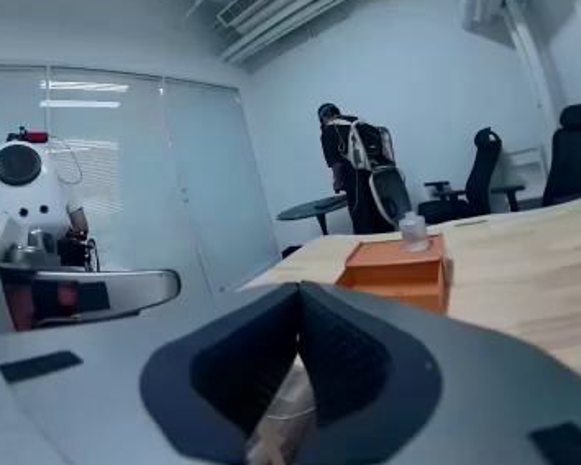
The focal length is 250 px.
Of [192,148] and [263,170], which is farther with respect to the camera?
[263,170]

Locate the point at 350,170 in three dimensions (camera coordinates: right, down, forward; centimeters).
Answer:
(43.8, -44.0, 173.2)

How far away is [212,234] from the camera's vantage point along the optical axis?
2513 millimetres

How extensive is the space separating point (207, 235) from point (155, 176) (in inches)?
30.28

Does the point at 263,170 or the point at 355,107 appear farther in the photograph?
the point at 263,170

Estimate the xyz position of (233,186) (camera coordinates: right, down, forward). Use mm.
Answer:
(-638, -497, 2720)

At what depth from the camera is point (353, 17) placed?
190.0 centimetres

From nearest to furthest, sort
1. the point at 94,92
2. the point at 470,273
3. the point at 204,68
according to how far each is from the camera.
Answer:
the point at 470,273
the point at 94,92
the point at 204,68

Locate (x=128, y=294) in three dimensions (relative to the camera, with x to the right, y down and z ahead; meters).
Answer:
(-0.108, 0.047, 0.158)

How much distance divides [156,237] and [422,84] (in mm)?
2791

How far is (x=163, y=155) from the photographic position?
209.5 cm

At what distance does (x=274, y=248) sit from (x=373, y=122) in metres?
1.907

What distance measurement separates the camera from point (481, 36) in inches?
54.20

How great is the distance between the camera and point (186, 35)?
82.62 inches

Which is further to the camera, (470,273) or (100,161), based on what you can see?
(100,161)

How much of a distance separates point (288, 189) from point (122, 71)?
7.134 ft

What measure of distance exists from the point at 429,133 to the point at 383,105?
0.526 metres

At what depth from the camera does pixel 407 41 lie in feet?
5.706

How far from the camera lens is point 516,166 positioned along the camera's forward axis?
1638mm

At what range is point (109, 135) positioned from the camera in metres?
1.709

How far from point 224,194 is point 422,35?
2.598 metres

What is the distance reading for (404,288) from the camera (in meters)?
0.571

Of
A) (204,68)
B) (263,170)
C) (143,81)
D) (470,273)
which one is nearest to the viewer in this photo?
(470,273)
